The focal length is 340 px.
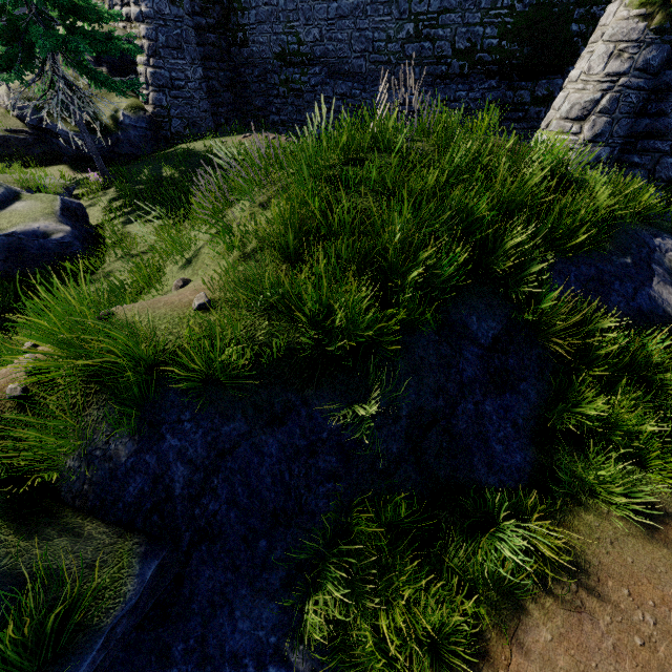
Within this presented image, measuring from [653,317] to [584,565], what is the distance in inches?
171

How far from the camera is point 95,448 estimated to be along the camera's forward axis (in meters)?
3.56

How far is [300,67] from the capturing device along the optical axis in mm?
18047

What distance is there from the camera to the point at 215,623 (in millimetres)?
3867

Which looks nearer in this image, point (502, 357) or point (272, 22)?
point (502, 357)

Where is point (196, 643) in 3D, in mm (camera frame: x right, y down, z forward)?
(-1568, 3462, 3787)

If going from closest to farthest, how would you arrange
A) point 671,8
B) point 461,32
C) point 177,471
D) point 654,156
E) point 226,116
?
1. point 177,471
2. point 671,8
3. point 654,156
4. point 461,32
5. point 226,116

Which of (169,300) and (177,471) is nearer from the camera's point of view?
(177,471)

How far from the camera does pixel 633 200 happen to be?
6984mm

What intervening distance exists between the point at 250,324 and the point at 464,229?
3751 mm

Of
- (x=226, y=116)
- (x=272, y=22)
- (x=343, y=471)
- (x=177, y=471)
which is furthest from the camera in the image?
(x=226, y=116)

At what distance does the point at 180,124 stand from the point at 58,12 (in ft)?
22.1

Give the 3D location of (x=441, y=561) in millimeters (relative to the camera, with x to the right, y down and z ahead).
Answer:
(1320, 2817, 4203)

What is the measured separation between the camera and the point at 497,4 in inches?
512

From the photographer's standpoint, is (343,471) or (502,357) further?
(502,357)

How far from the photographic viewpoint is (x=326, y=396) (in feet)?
13.8

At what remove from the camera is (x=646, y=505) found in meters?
4.36

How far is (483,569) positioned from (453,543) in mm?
426

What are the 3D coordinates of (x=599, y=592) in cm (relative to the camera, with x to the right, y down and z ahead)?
(298, 291, 380)

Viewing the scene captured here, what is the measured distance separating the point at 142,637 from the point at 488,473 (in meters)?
4.54

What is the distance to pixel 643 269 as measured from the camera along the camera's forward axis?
611 centimetres

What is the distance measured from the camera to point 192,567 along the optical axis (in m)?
3.88

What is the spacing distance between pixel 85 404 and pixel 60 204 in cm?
900
